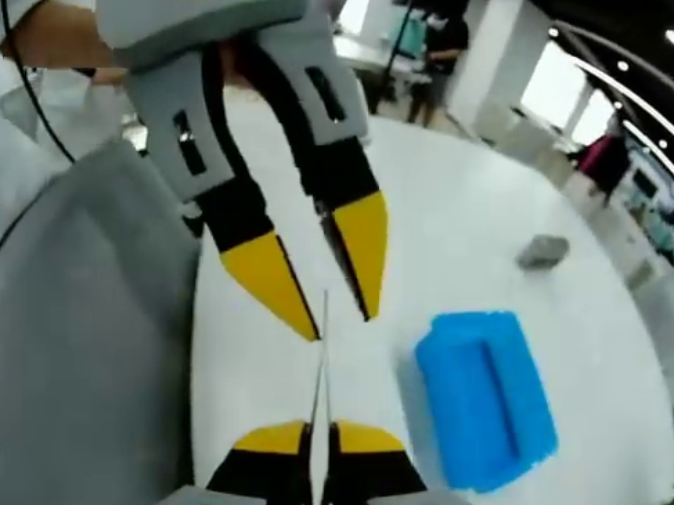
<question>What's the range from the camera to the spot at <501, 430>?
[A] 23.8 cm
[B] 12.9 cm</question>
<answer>A</answer>
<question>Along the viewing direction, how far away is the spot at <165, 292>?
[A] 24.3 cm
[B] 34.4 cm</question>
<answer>A</answer>
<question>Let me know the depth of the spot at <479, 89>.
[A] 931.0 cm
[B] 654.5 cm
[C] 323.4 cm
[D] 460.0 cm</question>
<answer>C</answer>
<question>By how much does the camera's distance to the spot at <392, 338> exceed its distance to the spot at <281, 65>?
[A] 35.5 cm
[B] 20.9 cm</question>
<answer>B</answer>
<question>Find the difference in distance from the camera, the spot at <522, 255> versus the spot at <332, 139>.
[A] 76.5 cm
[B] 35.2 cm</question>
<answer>B</answer>
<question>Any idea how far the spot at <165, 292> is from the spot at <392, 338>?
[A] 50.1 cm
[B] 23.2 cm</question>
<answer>B</answer>
